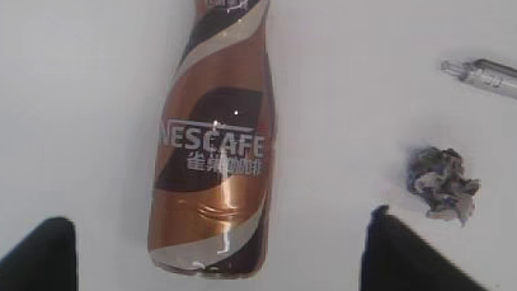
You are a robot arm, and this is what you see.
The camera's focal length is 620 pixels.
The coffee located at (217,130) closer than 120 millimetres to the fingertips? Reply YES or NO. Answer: NO
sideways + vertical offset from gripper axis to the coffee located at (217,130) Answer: right by 1 millimetre and down by 43 millimetres
